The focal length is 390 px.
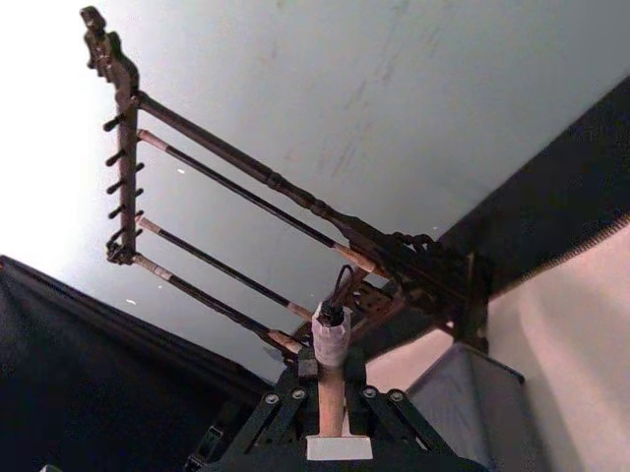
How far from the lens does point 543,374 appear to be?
0.754 feet

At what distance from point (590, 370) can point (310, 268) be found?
480mm

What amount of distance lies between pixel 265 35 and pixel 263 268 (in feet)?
1.365

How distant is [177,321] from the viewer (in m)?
1.039

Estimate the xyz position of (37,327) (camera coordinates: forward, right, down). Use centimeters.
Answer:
(102.5, -73.4, 24.5)

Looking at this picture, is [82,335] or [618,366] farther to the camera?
[82,335]

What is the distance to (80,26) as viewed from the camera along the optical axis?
46.4cm

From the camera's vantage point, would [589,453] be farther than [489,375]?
No

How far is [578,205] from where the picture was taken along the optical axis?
28.3 cm

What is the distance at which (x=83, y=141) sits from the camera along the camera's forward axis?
0.621m

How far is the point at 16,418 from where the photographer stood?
0.892m

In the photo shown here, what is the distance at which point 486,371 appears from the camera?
22.8cm

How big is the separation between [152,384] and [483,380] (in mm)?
1028

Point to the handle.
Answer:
(332, 394)

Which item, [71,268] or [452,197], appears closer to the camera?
[452,197]

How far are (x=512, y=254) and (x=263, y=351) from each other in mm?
780

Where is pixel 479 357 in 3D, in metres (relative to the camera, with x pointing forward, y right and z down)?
(0.236, 0.102, 0.074)

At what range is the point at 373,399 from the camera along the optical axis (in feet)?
0.443
